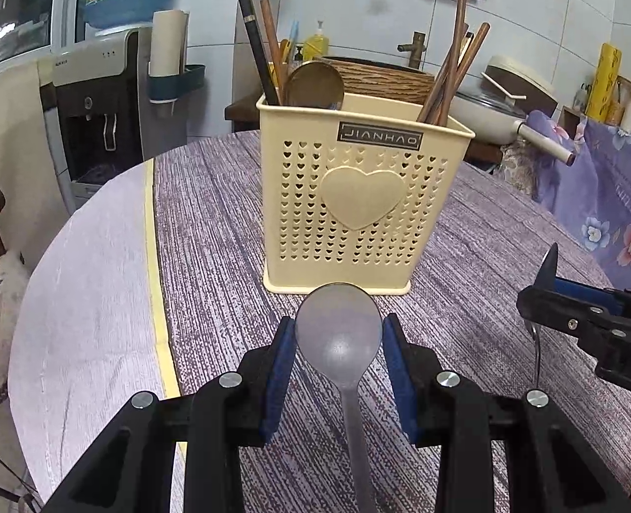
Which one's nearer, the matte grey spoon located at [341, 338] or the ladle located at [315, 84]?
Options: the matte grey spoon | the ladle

the matte grey spoon

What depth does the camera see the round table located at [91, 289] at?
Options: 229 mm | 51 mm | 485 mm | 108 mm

229 mm

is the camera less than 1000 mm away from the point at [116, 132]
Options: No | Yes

Yes

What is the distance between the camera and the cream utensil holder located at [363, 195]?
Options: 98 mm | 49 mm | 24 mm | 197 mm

197 mm

